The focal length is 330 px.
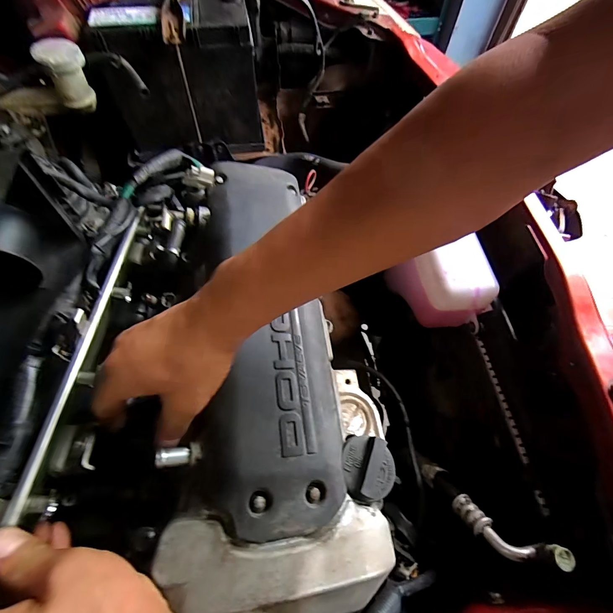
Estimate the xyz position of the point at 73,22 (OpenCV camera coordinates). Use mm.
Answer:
(-326, -397, 463)

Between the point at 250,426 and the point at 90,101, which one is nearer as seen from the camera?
the point at 250,426

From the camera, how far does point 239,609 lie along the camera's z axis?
0.725ft

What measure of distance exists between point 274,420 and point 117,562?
130 millimetres

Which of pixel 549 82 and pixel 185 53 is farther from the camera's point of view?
pixel 185 53

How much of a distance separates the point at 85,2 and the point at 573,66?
24.11 inches

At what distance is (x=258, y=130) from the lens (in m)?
0.626

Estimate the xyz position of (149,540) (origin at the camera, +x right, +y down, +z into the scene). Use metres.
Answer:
(-0.124, 0.184, 0.262)

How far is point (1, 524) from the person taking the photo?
20.8cm

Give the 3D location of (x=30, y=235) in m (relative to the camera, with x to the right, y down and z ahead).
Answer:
(-0.269, -0.069, 0.324)

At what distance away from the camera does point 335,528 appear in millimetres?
262

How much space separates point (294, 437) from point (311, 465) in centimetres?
2.5

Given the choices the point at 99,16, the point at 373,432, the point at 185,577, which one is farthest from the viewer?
the point at 99,16

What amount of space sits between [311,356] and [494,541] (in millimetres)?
253

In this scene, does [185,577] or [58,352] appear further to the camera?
[58,352]

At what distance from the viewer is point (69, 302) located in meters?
0.293

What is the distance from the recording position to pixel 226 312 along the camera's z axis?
0.213m

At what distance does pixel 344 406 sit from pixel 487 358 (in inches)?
7.68

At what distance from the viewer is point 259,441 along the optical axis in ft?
0.854

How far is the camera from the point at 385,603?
10.94 inches

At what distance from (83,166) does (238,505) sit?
71.4 cm

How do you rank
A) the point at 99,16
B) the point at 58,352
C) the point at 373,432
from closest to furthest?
the point at 58,352, the point at 373,432, the point at 99,16

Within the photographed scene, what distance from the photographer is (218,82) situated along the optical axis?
536 millimetres
